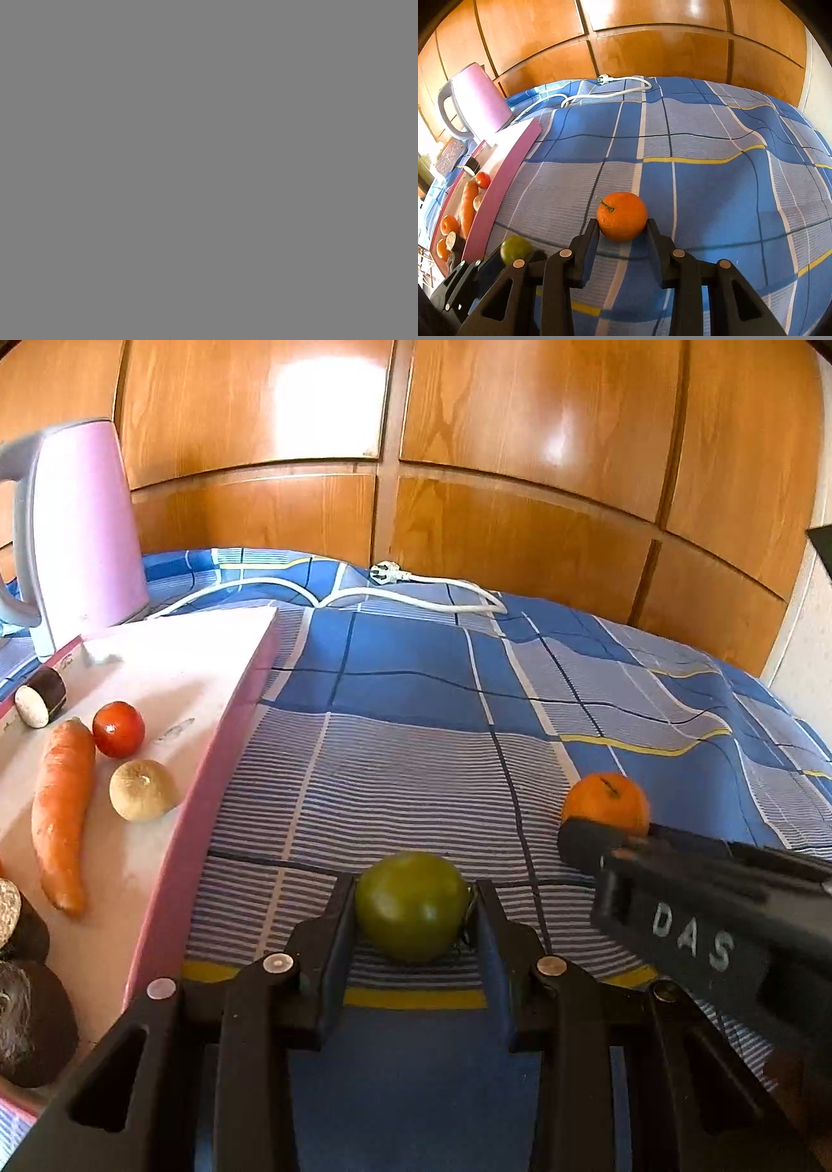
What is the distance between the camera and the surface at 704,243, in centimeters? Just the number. 10.8
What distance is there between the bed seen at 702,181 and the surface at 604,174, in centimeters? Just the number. 10.7
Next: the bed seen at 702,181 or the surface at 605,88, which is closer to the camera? bed seen at 702,181
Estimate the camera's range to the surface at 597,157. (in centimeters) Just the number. 19.7
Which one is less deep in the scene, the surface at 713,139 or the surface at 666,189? surface at 666,189
